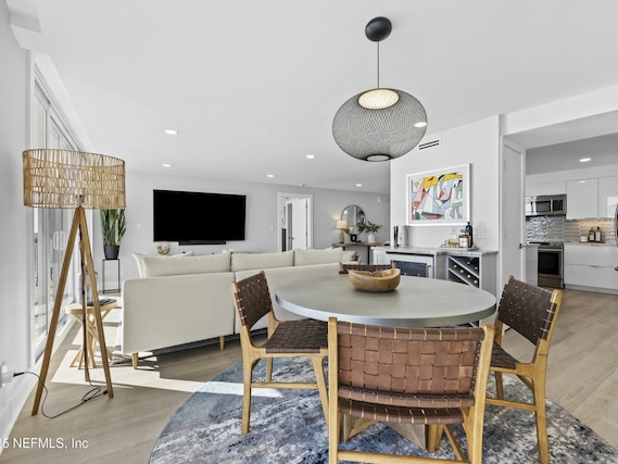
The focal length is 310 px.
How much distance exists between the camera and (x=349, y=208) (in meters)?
8.88

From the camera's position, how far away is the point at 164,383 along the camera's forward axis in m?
2.22

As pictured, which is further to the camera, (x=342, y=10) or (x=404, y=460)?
(x=342, y=10)

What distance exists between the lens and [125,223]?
6.21 m

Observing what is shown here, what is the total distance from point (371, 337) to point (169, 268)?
2.23 m

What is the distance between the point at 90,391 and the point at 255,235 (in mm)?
5576

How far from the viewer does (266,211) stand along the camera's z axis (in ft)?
25.5

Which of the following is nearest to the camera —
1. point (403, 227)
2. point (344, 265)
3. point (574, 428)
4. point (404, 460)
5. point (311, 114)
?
point (404, 460)

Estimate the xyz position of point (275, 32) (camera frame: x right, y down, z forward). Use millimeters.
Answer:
(-203, -1218, 1920)

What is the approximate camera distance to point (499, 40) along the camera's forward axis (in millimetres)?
1975

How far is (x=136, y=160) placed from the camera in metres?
5.30

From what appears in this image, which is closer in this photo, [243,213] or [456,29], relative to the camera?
[456,29]

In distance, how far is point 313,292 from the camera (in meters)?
1.65

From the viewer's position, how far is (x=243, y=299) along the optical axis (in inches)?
64.0

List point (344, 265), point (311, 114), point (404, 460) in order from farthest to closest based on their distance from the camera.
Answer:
point (311, 114), point (344, 265), point (404, 460)

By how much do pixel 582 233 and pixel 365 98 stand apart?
243 inches

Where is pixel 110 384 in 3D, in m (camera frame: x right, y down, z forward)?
(-1.26, 0.96, 2.02)

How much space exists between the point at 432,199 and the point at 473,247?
0.82 meters

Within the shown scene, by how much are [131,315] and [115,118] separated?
2.22 meters

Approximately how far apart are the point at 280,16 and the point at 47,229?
2.97 m

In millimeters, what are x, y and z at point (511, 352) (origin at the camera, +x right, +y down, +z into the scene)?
(1741, 1038, 2653)

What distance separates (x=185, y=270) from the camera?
274cm
